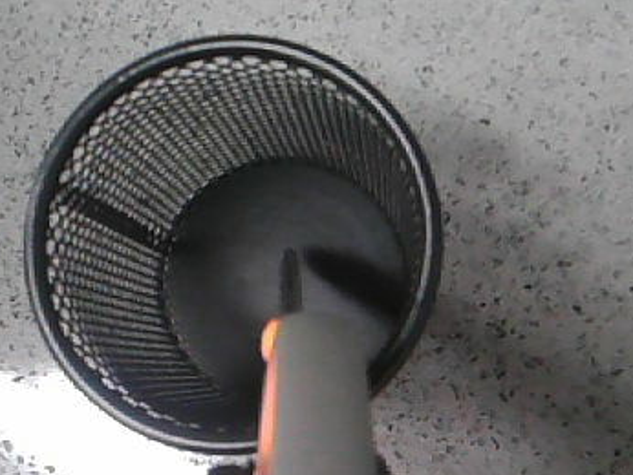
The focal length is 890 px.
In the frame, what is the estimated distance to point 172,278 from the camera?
0.924ft

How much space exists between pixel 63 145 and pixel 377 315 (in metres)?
0.12

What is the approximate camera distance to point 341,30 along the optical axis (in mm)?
297

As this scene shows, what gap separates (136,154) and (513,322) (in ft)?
0.42

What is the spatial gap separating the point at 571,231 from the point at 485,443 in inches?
2.78

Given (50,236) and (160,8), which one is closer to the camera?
(50,236)

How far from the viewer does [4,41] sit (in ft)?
1.01

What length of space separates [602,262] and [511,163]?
41mm

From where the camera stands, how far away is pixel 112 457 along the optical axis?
11.04 inches

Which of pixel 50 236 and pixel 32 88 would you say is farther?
pixel 32 88

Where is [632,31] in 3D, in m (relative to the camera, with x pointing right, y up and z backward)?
(0.099, 0.064, -0.289)

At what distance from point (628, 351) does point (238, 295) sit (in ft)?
0.39

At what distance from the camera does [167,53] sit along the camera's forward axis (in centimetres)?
19.8

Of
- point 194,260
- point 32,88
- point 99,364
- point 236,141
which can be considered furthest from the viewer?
point 32,88

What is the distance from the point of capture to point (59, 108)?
30.1 centimetres

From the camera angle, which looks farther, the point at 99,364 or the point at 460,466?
the point at 460,466

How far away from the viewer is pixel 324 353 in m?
0.10

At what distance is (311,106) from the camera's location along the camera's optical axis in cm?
21.9

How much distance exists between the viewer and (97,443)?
0.28 meters

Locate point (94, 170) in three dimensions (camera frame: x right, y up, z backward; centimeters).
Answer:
(-5.2, 1.6, -21.1)

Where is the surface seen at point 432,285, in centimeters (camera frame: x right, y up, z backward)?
(2.4, -1.0, -18.6)

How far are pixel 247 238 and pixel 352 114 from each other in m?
0.09

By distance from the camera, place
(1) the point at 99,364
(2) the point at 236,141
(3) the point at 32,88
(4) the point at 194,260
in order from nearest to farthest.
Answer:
(1) the point at 99,364 → (2) the point at 236,141 → (4) the point at 194,260 → (3) the point at 32,88
